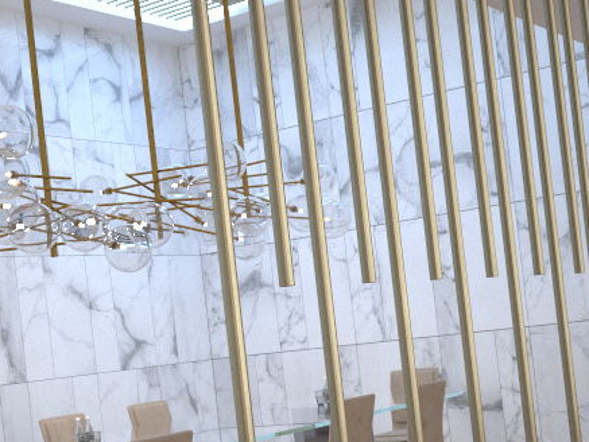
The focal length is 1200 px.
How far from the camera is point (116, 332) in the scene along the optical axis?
12.8 meters

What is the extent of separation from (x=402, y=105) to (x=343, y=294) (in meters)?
2.13

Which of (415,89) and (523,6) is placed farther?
(523,6)

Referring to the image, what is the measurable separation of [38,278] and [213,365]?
2.92 m

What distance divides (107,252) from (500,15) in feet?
21.6

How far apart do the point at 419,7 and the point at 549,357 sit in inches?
152

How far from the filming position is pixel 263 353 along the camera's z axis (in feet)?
45.0

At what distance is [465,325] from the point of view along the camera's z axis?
221cm

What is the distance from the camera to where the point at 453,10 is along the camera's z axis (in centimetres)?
1249

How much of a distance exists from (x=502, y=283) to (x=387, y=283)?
131cm

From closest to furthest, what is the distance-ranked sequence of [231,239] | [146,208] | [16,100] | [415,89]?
1. [231,239]
2. [415,89]
3. [146,208]
4. [16,100]

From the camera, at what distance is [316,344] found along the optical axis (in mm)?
13310

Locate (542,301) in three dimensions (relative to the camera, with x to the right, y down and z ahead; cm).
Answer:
(245, 80, 1187)

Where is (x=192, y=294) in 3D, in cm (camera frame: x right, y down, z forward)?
(-120, 86, 1398)

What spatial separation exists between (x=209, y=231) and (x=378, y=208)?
4.58m

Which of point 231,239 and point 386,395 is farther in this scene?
point 386,395

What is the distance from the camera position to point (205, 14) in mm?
1653

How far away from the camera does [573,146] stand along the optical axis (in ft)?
38.5

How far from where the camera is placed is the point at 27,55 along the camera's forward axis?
485 inches

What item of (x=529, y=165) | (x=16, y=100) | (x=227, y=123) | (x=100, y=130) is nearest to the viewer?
(x=529, y=165)

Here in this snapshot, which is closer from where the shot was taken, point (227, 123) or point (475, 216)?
point (475, 216)

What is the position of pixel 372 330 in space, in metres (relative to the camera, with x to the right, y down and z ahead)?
(0.84, 1.19, 12.92)

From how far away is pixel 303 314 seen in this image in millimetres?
13403
